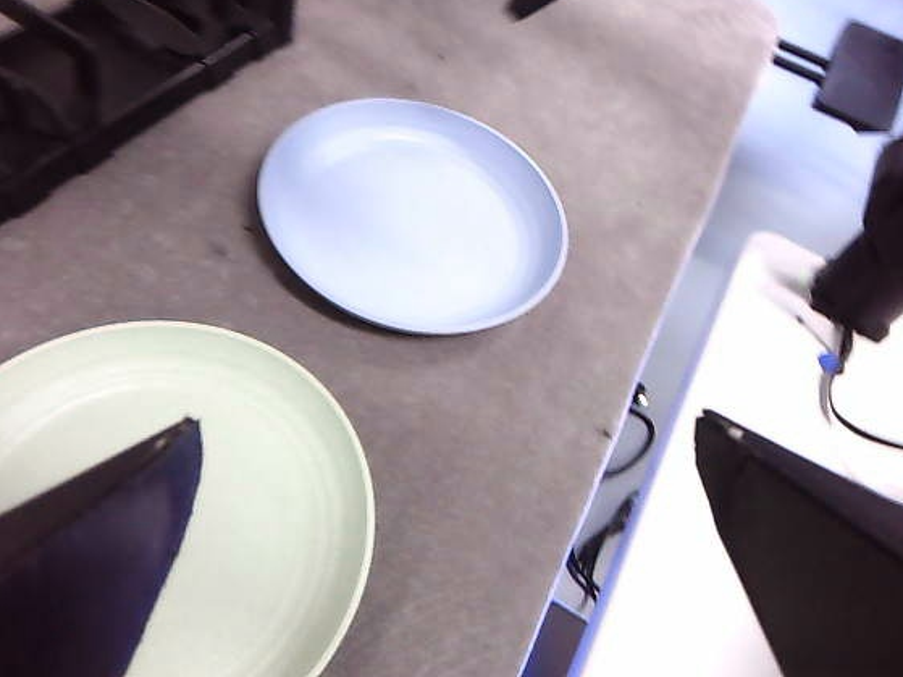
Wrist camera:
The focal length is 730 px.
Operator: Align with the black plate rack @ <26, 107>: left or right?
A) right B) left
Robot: B
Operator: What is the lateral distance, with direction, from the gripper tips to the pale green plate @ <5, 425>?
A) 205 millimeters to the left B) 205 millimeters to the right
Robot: A
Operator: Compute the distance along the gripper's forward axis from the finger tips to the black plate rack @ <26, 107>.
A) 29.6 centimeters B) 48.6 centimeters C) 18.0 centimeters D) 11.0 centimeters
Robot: A
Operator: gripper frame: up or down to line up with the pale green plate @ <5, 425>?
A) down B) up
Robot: A
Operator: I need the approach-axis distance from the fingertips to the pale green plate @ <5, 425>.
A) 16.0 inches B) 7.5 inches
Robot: B
